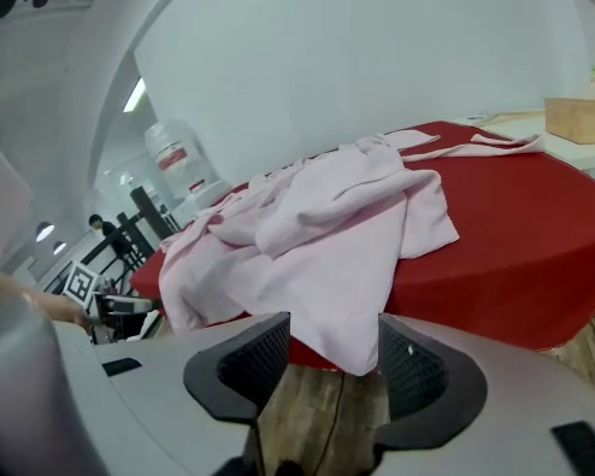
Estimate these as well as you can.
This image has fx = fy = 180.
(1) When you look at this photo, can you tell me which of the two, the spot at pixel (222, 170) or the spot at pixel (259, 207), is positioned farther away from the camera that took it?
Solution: spot at pixel (222, 170)
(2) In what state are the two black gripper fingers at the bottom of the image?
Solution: Open, with a gap between them
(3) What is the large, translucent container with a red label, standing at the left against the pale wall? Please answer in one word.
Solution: Bottle
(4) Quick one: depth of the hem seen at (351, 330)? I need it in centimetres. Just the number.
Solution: 13
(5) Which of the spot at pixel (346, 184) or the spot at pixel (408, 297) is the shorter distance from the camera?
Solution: spot at pixel (408, 297)
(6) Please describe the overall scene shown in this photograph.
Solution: The view from a gripper camera shows two black fingertips in front of a table covered in red fabric, with a pale pink garment or cloth lying across it. A pale wall rises behind the table, and a wooden floor is visible below. At the left, the background shows ceiling lights, other equipment and a person in dark clothing.
